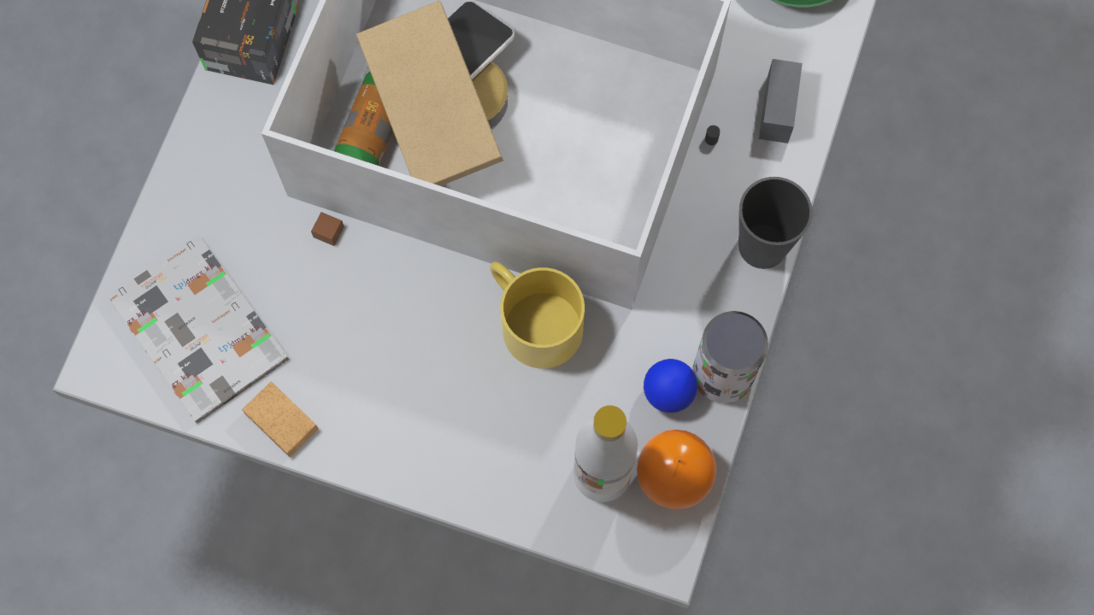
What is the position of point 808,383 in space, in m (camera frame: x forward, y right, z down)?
(2.515, 0.408, 0.120)

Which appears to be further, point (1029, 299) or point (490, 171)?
point (1029, 299)

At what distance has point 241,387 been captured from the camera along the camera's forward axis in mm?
1697

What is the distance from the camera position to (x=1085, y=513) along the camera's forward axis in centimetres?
245.2

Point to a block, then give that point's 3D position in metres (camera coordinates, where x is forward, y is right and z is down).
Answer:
[327, 229], at (1.742, -0.237, -0.085)

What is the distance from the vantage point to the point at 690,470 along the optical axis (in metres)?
1.607

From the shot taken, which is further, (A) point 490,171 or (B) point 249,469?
(B) point 249,469

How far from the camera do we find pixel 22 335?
2542mm

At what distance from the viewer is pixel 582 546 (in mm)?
1657

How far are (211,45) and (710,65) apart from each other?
0.542 metres

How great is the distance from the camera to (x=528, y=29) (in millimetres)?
1834

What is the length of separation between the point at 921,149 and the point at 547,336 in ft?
3.736

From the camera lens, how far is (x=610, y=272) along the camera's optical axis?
1.646m

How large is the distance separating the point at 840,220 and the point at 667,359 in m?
1.004

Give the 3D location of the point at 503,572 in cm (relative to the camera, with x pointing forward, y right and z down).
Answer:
(242.6, -6.5, 40.0)

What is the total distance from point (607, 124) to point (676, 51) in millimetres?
112

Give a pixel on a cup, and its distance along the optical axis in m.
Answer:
(772,220), 1.748 m

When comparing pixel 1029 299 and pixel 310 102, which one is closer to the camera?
pixel 310 102

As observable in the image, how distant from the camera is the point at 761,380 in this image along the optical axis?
2.517 metres
